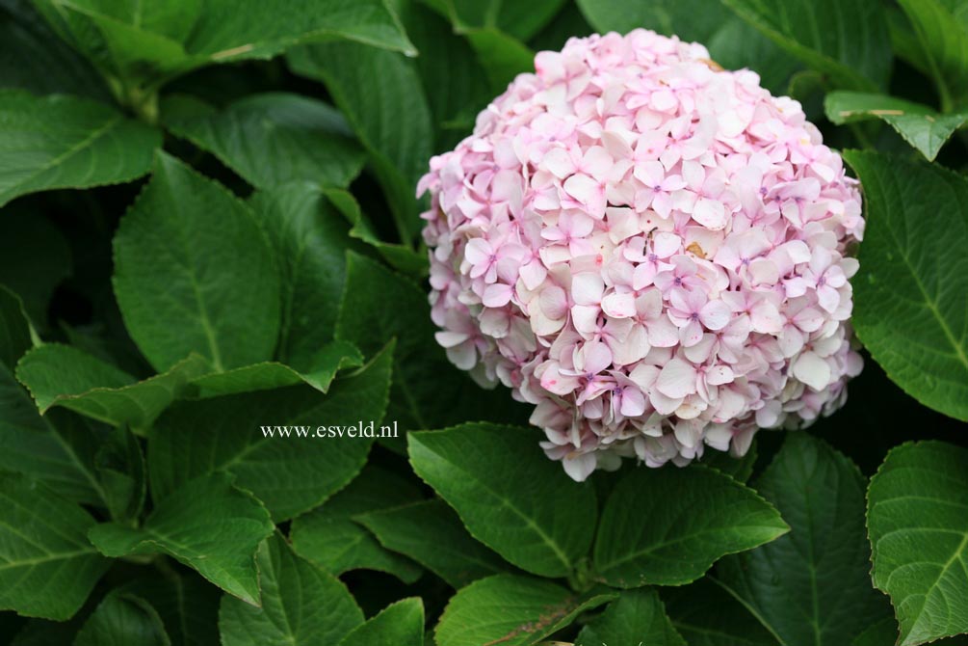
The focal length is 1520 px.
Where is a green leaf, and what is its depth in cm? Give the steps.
Location: (266, 454)
Opposite edges: (148, 462), (382, 416)
Apparent size = sqrt((382 - 148)^2 + (462 - 416)^2) = 238 px
True size ≈ 11.5 cm
Depth = focal length * true size / apparent size = 1520 * 11.5 / 238 = 73.4 cm
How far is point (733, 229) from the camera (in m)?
0.648
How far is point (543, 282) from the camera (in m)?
0.649
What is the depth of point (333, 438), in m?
0.726
